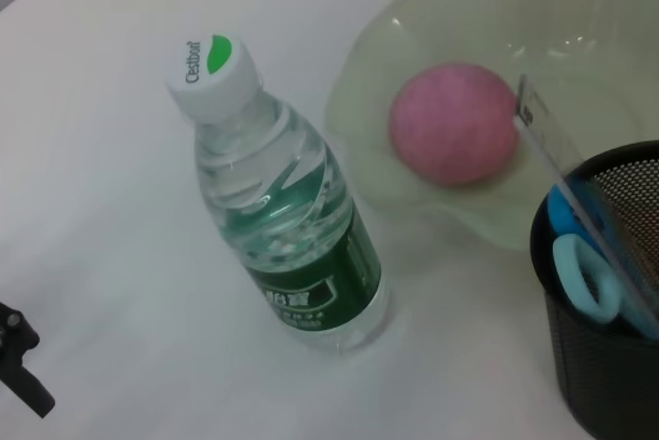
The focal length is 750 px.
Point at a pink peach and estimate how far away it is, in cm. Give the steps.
Location: (456, 121)
Edges: (446, 64), (459, 186)
Apparent span = √((459 − 446)² + (186 − 64)²) = 123 px
Physical span ≈ 6.3 cm
Depth = focal length × physical span ÷ apparent span = 750 × 6.3 ÷ 123 = 38.4 cm
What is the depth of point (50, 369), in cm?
45.3
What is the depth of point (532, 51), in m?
0.448
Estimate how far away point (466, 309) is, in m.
0.375
